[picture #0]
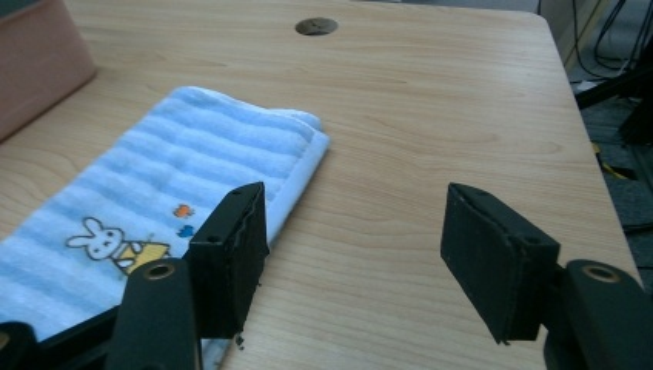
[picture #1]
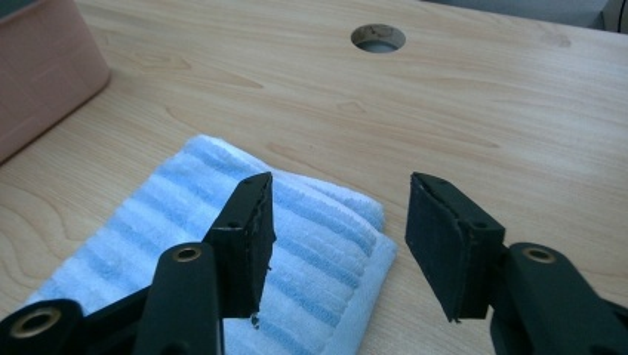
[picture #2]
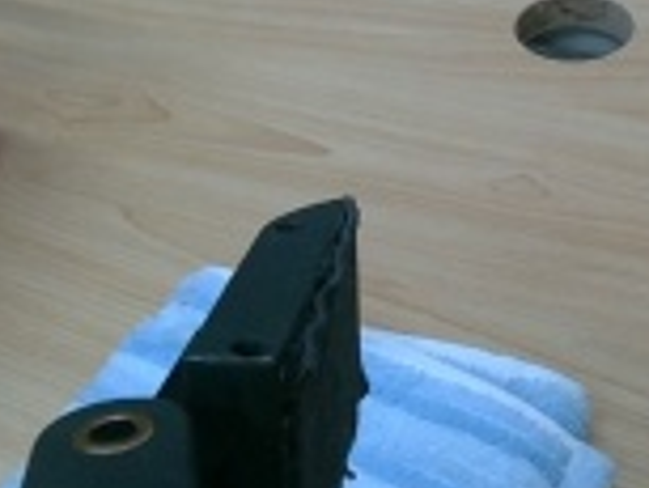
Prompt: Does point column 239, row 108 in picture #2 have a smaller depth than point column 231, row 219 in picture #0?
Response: No.

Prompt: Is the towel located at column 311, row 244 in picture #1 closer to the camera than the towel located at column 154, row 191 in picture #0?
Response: Yes.

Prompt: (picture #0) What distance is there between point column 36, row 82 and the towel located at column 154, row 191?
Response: Around 18.1cm.

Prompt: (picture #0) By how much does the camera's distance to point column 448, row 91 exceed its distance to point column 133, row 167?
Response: Around 7.6cm.

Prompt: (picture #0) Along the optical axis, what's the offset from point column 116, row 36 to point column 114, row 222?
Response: Around -20.6cm.

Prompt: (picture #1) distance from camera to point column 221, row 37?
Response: Around 30.0cm.

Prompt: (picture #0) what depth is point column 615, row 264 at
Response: Around 17.3cm.

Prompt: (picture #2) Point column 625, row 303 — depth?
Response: Around 26.8cm.

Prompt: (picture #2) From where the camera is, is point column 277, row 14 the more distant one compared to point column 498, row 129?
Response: Yes.

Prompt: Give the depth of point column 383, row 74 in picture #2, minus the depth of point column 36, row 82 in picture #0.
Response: 9.4cm.

